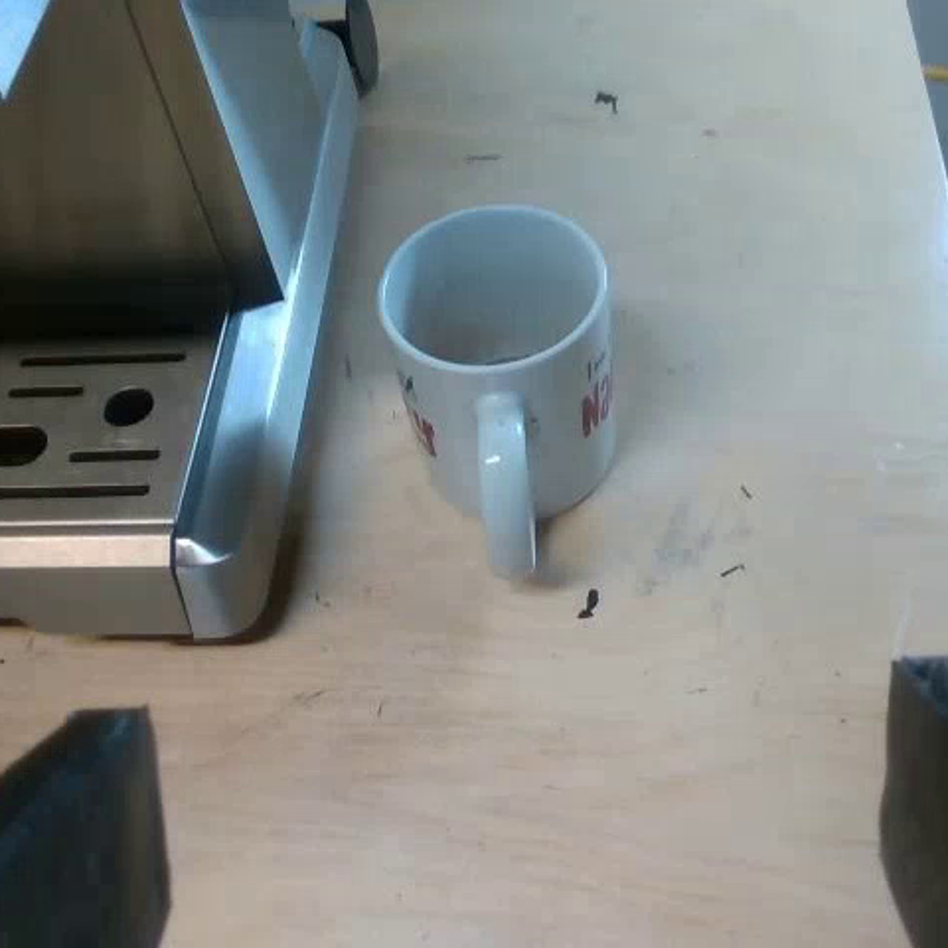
Question: With the gripper opened to 40 millimetres, will the round white ceramic mug fit between the fingers? Answer yes or no.
Answer: no

Question: What's the biggest dimension of the round white ceramic mug in millimetres? No need to be exact. Number only.
Answer: 119

Question: How far back from the lens is the round white ceramic mug in millimetres? No need to be exact. Number only.
Answer: 467

